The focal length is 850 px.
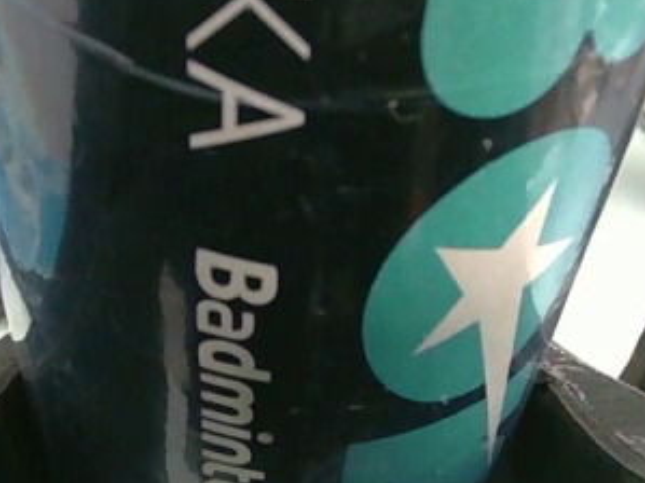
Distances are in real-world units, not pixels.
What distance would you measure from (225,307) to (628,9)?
0.040 metres

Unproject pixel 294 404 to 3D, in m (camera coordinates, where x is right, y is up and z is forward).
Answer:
(-0.003, -0.015, 0.079)

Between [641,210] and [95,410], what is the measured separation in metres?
0.507

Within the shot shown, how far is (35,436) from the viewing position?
87mm

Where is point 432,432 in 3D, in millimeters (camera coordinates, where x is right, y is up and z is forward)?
(11, -19, 86)

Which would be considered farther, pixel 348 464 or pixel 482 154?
pixel 348 464

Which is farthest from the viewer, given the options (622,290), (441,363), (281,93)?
(622,290)

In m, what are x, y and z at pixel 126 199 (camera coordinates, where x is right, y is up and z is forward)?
(-0.016, 0.003, 0.067)

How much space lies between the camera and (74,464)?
0.083 m

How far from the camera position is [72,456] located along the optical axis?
0.082 metres

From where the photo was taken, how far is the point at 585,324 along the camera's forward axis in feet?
1.607

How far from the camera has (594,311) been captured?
0.495 meters

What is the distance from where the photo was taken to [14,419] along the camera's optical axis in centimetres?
9.1

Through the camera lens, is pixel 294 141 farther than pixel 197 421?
No

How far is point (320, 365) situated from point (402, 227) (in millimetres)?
16

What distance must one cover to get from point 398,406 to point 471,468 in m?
0.012

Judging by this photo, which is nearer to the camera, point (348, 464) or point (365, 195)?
point (365, 195)

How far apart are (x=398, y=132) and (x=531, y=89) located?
10mm

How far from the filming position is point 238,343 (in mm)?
74

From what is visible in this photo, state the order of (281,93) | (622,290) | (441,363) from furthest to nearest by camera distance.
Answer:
(622,290), (441,363), (281,93)

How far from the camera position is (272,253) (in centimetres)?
6.8

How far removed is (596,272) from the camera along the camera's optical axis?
51.0 cm

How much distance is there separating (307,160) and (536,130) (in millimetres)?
18
